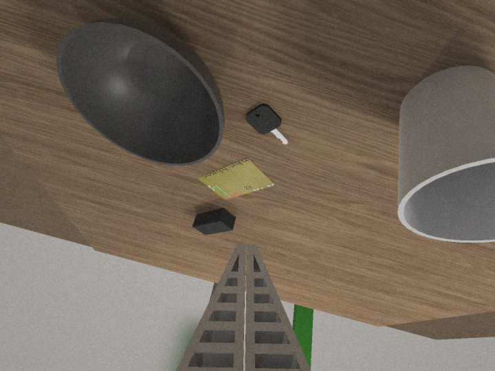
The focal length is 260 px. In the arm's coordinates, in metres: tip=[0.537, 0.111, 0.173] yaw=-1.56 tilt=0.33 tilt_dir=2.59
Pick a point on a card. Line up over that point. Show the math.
Card: at (236, 179)
Where the gripper would land: (280, 87)
Error right in the image ≈ -0.039 m
Error up in the image ≈ -0.134 m
Image right, in the arm's axes = (cos(yaw), sin(yaw)) = (cos(-1.56), sin(-1.56)) = (0.011, -1.000)
Image up, in the arm's axes = (-sin(yaw), cos(yaw)) = (1.000, 0.011)
Move = error right × image right + error up × image up = -0.039 × (0.011, -1.000) + (-0.134) × (1.000, 0.011) = (-0.134, 0.038) m
Goal = tip + move = (0.537, 0.111) + (-0.134, 0.038) = (0.403, 0.149) m
Distance to move = √((-0.134)² + 0.038²) = 0.139 m
Lined up before the move (within 0.02 m)? 0.139 ≥ 0.02, so no
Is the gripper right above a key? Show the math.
Key: at (265, 121)
Where the gripper would land: (280, 87)
Error right in the image ≈ -0.009 m
Error up in the image ≈ -0.034 m
Image right, in the arm's axes = (cos(yaw), sin(yaw)) = (cos(-1.56), sin(-1.56)) = (0.011, -1.000)
Image up, in the arm's axes = (-sin(yaw), cos(yaw)) = (1.000, 0.011)
Move = error right × image right + error up × image up = -0.009 × (0.011, -1.000) + (-0.034) × (1.000, 0.011) = (-0.034, 0.009) m
Goal = tip + move = (0.537, 0.111) + (-0.034, 0.009) = (0.503, 0.120) m
Distance to move = √((-0.034)² + 0.009²) = 0.035 m
Lined up (within 0.02 m)? 0.035 ≥ 0.02, so no
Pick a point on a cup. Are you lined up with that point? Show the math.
Cup: at (443, 146)
Where the gripper would land: (280, 87)
Error right in the image ≈ 0.090 m
Error up in the image ≈ 0.026 m, ignoring height (the point only appears below the landing spot because of the viewpoint)
Image right, in the arm's axes = (cos(yaw), sin(yaw)) = (cos(-1.56), sin(-1.56)) = (0.011, -1.000)
Image up, in the arm's axes = (-sin(yaw), cos(yaw)) = (1.000, 0.011)
Move = error right × image right + error up × image up = 0.090 × (0.011, -1.000) + 0.026 × (1.000, 0.011) = (0.027, -0.090) m
Goal = tip + move = (0.537, 0.111) + (0.027, -0.090) = (0.564, 0.021) m
Distance to move = √(0.027² + (-0.090)²) = 0.094 m
Lined up (within 0.02 m)? 0.094 ≥ 0.02, so no
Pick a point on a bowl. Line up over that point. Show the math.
Bowl: at (142, 90)
Where the gripper would land: (280, 87)
Error right in the image ≈ -0.122 m
Error up in the image ≈ -0.018 m
Image right, in the arm's axes = (cos(yaw), sin(yaw)) = (cos(-1.56), sin(-1.56)) = (0.011, -1.000)
Image up, in the arm's axes = (-sin(yaw), cos(yaw)) = (1.000, 0.011)
Move = error right × image right + error up × image up = -0.122 × (0.011, -1.000) + (-0.018) × (1.000, 0.011) = (-0.019, 0.122) m
Goal = tip + move = (0.537, 0.111) + (-0.019, 0.122) = (0.518, 0.233) m
Distance to move = √((-0.019)² + 0.122²) = 0.123 m
Lined up before the move (within 0.02 m)? 0.123 ≥ 0.02, so no
